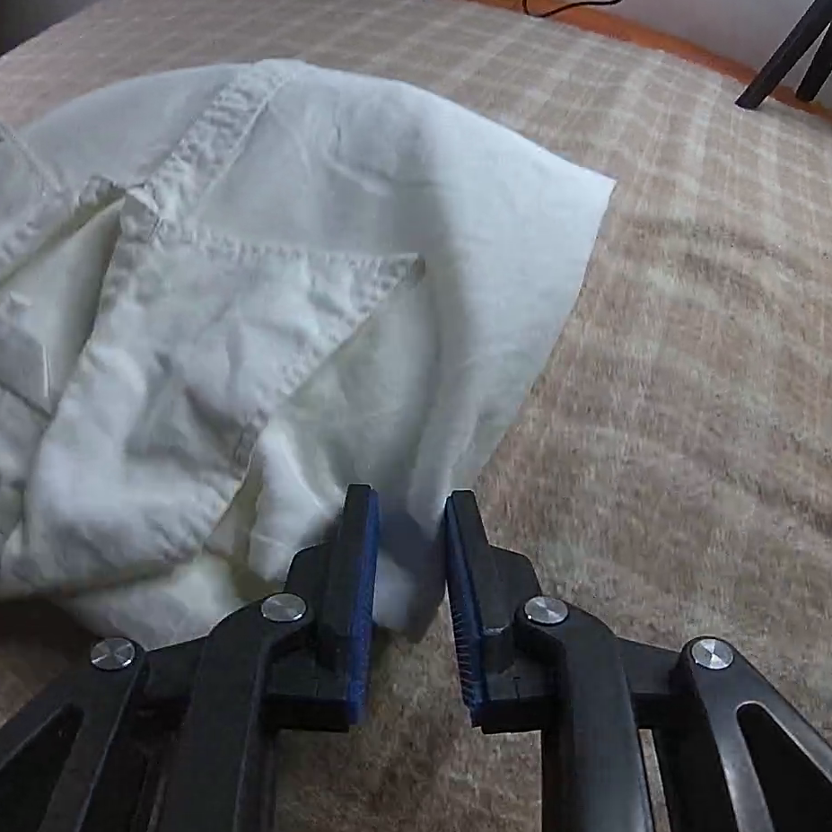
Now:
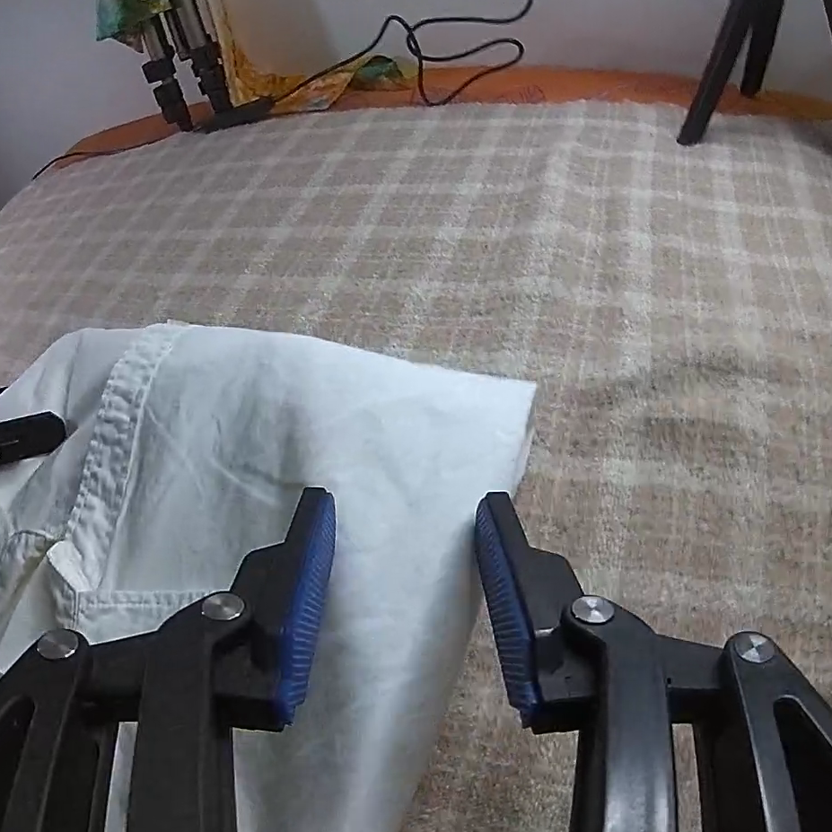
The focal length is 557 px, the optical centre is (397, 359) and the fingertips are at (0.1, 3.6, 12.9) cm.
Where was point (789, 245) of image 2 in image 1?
[815, 196]
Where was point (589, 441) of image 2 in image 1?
[639, 252]
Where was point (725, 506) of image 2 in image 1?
[745, 334]
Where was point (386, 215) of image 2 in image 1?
[482, 71]
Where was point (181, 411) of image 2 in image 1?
[306, 112]
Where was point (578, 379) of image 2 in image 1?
[635, 210]
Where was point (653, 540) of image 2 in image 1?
[687, 334]
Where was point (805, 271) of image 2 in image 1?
[825, 216]
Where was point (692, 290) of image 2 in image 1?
[732, 191]
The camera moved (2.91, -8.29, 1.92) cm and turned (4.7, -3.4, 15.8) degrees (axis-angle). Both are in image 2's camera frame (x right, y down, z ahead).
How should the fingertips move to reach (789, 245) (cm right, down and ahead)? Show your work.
Same point in image 1: (815, 196)
Lens distortion: too large to triangulate
Depth by eye ≈ 21.9 cm
Right of the camera ≈ 19.2 cm
Down from the camera ≈ -5.6 cm
From the fingertips = (right, down, depth) - fingertips = (19.2, -5.6, 21.9) - (0.1, 3.6, 12.9) = (19.1, -9.2, 9.0) cm
Would closing now pinch that exact spot? no
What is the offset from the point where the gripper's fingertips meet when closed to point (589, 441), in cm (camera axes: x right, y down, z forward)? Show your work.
Same point in image 1: (639, 252)
Lens distortion: too large to triangulate
Depth by eye ≈ 18.8 cm
Right of the camera ≈ 6.8 cm
Down from the camera ≈ 2.9 cm
From the fingertips = (right, down, depth) - fingertips = (6.8, 2.9, 18.8) - (0.1, 3.6, 12.9) = (6.7, -0.7, 5.9) cm
Would closing now pinch that exact spot? no
